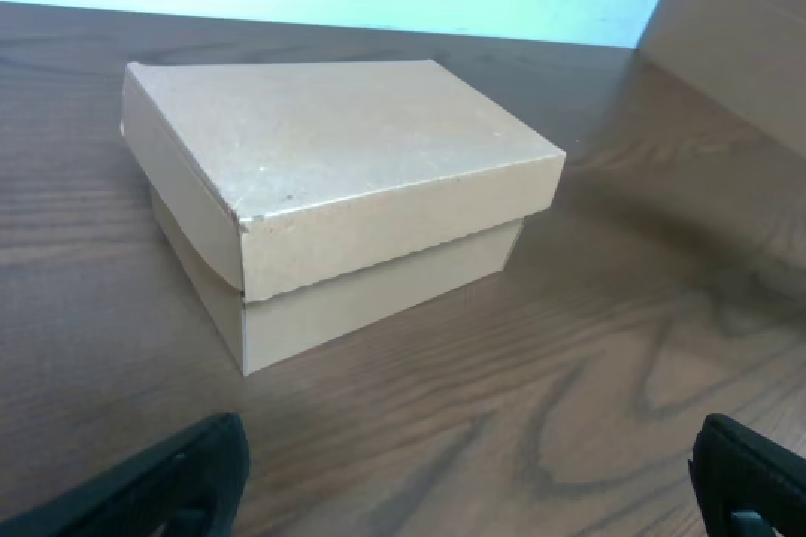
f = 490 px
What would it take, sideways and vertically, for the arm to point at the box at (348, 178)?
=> left 5.1 cm, up 1.4 cm
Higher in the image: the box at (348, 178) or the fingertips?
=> the box at (348, 178)
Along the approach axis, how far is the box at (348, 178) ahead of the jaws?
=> 13.8 cm
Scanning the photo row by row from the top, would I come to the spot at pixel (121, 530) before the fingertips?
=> no
